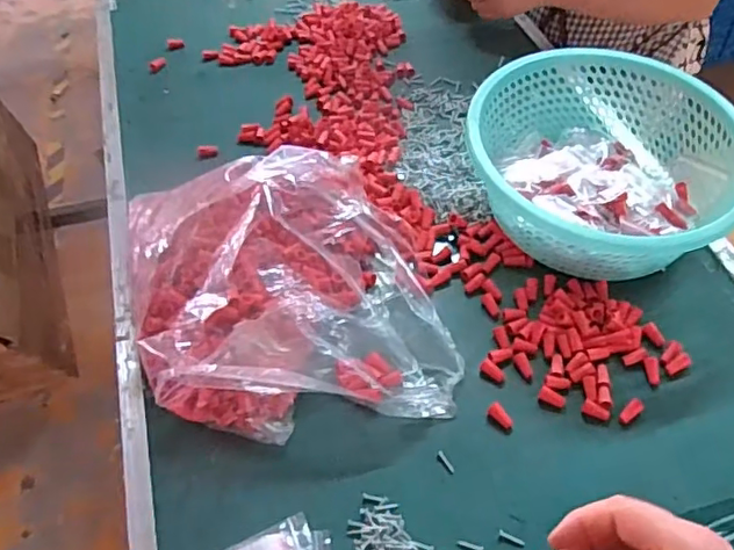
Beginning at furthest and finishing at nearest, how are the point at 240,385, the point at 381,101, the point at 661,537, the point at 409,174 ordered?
1. the point at 381,101
2. the point at 409,174
3. the point at 240,385
4. the point at 661,537

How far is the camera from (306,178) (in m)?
0.64

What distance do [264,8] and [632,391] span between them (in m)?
0.79

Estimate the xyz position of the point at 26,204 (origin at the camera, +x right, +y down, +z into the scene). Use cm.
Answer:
(-71.6, -15.0, 142.6)

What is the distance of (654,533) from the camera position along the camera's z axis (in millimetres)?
322

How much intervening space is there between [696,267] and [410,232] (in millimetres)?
291

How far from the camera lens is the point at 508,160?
0.69 metres

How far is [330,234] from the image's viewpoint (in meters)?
0.65

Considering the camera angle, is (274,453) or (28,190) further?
(28,190)

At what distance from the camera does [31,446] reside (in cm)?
140.4

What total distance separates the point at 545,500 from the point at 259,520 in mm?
226

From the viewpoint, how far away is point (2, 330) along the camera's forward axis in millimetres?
1183

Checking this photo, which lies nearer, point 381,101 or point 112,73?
point 381,101

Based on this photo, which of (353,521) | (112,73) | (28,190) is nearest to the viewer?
(353,521)

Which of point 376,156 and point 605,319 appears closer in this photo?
point 605,319

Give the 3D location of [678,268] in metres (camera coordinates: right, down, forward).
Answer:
(0.315, -0.006, 0.634)

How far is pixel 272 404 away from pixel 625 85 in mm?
502

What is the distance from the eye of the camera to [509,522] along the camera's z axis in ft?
1.63

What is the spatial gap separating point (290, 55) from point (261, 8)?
0.525 feet

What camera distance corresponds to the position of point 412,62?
89.2 centimetres

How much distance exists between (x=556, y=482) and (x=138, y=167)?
586 millimetres

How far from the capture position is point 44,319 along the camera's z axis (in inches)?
55.83

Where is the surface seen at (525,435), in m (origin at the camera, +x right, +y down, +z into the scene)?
(0.134, 0.135, 0.542)
